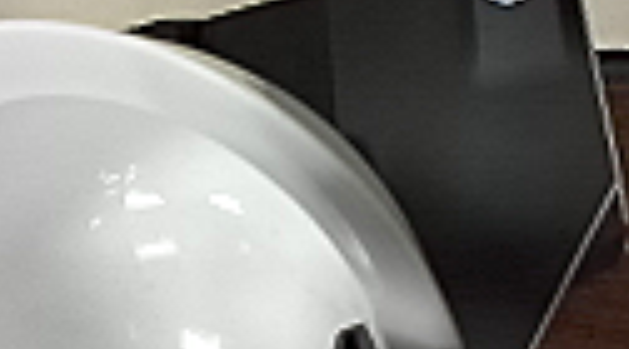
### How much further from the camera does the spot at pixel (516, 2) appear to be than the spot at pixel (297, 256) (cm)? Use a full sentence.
Seen from the camera, the spot at pixel (516, 2) lies further off than the spot at pixel (297, 256) by about 22.0 cm.

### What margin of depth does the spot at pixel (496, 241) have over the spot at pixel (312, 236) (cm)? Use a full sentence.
Relative to the spot at pixel (312, 236), the spot at pixel (496, 241) is further back by 21.3 cm.

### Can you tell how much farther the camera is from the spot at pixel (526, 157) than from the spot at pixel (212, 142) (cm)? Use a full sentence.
From the camera, the spot at pixel (526, 157) is more distant than the spot at pixel (212, 142) by 21.7 cm.

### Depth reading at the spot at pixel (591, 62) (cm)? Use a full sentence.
In this image, the depth of the spot at pixel (591, 62) is roughly 35.6 cm.

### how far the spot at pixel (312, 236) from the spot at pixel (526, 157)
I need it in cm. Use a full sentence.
In the real scene, the spot at pixel (312, 236) and the spot at pixel (526, 157) are separated by 27.9 cm, point to point.

